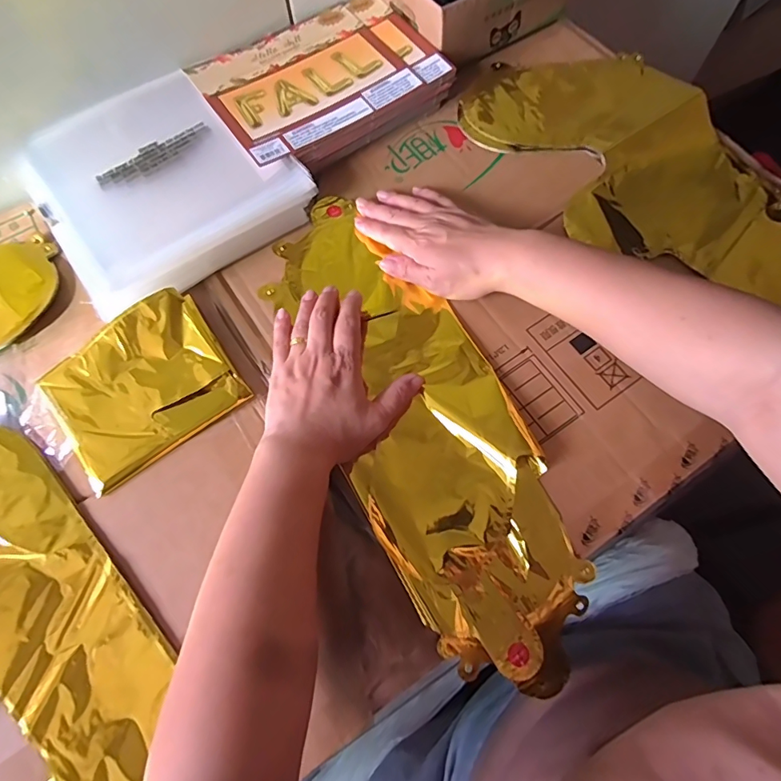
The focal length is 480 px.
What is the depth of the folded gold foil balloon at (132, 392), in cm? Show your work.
Opposite edges: (65, 435), (215, 337)
Physical span ≈ 14.8 cm
Span in pixels = √((215 − 65)² + (435 − 337)²) = 179 px
Depth = focal length × physical span / span in pixels = 480 × 14.8 / 179 = 39.7 cm
